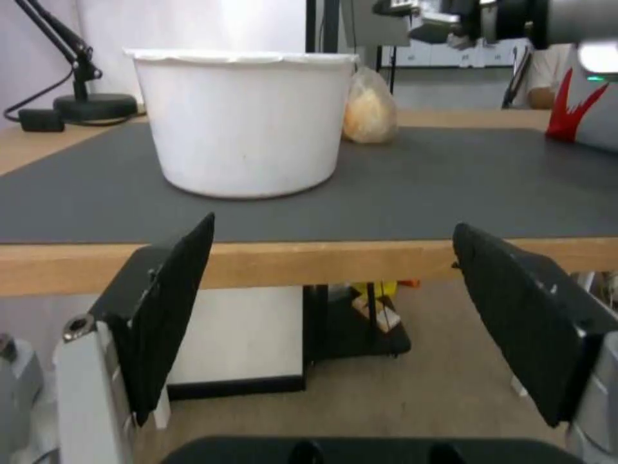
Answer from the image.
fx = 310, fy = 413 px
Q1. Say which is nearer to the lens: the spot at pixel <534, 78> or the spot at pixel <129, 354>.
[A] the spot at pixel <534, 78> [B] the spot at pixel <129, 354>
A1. [B] the spot at pixel <129, 354>

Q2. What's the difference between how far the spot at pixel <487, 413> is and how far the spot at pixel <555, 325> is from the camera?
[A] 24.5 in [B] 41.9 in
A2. [B] 41.9 in

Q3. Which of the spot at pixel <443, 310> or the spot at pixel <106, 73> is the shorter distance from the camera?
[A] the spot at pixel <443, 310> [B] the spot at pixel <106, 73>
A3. [B] the spot at pixel <106, 73>

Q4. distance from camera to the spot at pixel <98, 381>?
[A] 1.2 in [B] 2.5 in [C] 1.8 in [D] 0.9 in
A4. [B] 2.5 in

